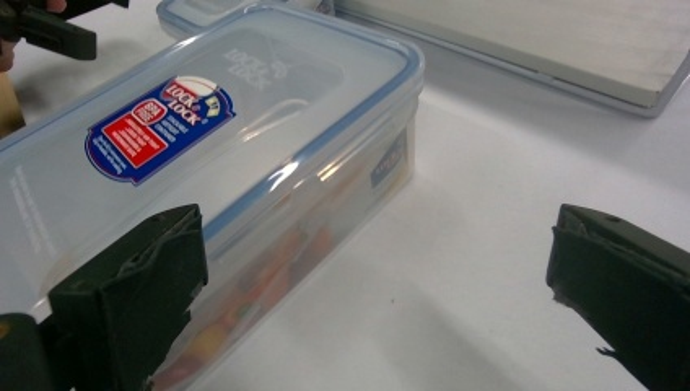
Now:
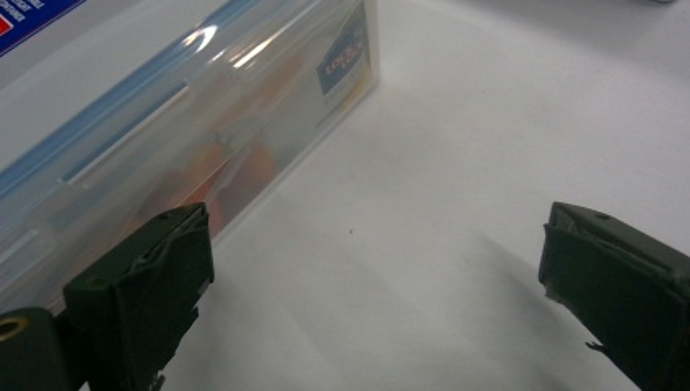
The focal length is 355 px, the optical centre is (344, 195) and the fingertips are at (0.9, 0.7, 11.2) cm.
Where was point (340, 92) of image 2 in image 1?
[385, 185]
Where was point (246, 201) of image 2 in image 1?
[304, 271]
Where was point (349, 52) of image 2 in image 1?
[393, 157]
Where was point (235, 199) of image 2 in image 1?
[299, 271]
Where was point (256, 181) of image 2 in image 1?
[316, 256]
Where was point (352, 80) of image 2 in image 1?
[394, 176]
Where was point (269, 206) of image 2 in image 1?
[323, 275]
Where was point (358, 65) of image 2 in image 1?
[399, 165]
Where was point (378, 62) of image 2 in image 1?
[413, 160]
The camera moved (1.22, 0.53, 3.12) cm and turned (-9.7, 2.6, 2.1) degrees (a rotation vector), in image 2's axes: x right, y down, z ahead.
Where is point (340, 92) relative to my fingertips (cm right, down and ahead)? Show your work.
In image 1: (385, 185)
Lens distortion: small
Corrected for the turn = (385, 185) rotated by (9.7, -2.6, -2.1) degrees = (368, 123)
Shift in y = 123 - 92 = 31 px
Pixels from centre = 123 - 195 = -72 px
Depth = (focal length · move down - pixels from centre · move ahead) / shift = (355 · 0.53 - (-72) · 3.12) / 31 = (188.15 - (-224.64)) / 31 = 412.79 / 31 = 13.3 cm
Right of the camera = (x - centre x) · depth / focal length = (340 - 344) · 13.3 / 355 = -0.1 cm
Down from the camera = (y - centre y) · depth / focal length = (92 - 195) · 13.3 / 355 = -3.9 cm
From the fingertips = (right, down, depth) - fingertips = (-0.1, -3.9, 13.3) - (0.9, 0.7, 11.2) = (-1.0, -4.6, 2.1) cm
Is that point where the fingertips would close? no
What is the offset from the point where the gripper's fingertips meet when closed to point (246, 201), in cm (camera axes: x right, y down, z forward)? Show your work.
In image 1: (304, 271)
Lens distortion: small
Corrected for the turn = (304, 271) rotated by (9.7, -2.6, -2.1) degrees = (290, 212)
Shift in x = 290 - 246 = 44 px
Pixels from centre = 290 - 344 = -54 px
Depth = (focal length · move right - pixels from centre · move ahead) / shift = (355 · 1.22 - (-54) · 3.12) / 44 = (433.1 - (-168.48)) / 44 = 601.58 / 44 = 13.7 cm
Right of the camera = (x - centre x) · depth / focal length = (246 - 344) · 13.7 / 355 = -3.8 cm
Down from the camera = (y - centre y) · depth / focal length = (201 - 195) · 13.7 / 355 = 0.2 cm
From the fingertips = (right, down, depth) - fingertips = (-3.8, 0.2, 13.7) - (0.9, 0.7, 11.2) = (-4.7, -0.5, 2.5) cm
Is that point where the fingertips would close? no
